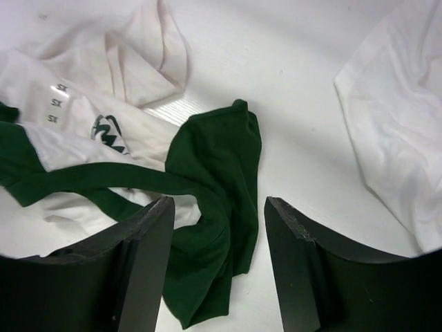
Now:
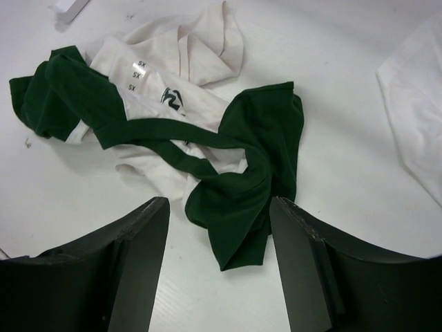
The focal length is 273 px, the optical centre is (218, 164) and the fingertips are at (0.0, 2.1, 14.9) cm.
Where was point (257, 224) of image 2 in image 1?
[219, 273]
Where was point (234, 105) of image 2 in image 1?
[181, 137]
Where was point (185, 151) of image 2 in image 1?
[127, 198]
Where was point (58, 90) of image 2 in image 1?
out of view
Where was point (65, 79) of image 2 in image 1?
out of view
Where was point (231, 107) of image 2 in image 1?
[177, 139]
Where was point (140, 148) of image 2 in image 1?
[72, 195]
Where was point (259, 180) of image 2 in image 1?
[216, 233]
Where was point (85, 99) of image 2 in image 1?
out of view
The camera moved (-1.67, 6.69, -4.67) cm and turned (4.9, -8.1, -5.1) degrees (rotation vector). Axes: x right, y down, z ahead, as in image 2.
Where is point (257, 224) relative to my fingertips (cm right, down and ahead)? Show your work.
Match in image 1: (219, 273)
Lens distortion: small
With the camera's turn undone = (219, 273) rotated by (-4.9, 8.1, 5.1) degrees = (247, 304)
Parallax in y = 304 - 224 = 80 px
Pixels from centre = 304 - 164 = 140 px
Depth = (focal length * move down - pixels from centre * move ahead) / parallax = (273 * 6.69 - 140 * (-4.67)) / 80 = (1826.37 - (-653.8)) / 80 = 2480.17 / 80 = 31.0 cm
Right of the camera = (x - centre x) * depth / focal length = (257 - 218) * 31.0 / 273 = 4.4 cm
Down from the camera = (y - centre y) * depth / focal length = (224 - 164) * 31.0 / 273 = 6.8 cm
Offset = (right, down, depth) - fingertips = (4.4, 6.8, 31.0) - (0.0, 2.1, 14.9) = (4.4, 4.7, 16.1) cm
Between the fingers? no
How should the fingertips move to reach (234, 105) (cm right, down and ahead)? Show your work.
Match in image 1: (181, 137)
Lens distortion: small
With the camera's turn undone = (181, 137) rotated by (-4.9, 8.1, 5.1) degrees = (221, 159)
Parallax in y = 159 - 105 = 54 px
Pixels from centre = 159 - 164 = -5 px
Depth = (focal length * move down - pixels from centre * move ahead) / parallax = (273 * 6.69 - (-5) * (-4.67)) / 54 = (1826.37 - 23.35) / 54 = 1803.02 / 54 = 33.4 cm
Right of the camera = (x - centre x) * depth / focal length = (234 - 218) * 33.4 / 273 = 2.0 cm
Down from the camera = (y - centre y) * depth / focal length = (105 - 164) * 33.4 / 273 = -7.2 cm
Offset = (right, down, depth) - fingertips = (2.0, -7.2, 33.4) - (0.0, 2.1, 14.9) = (2.0, -9.3, 18.5) cm
Between the fingers? no
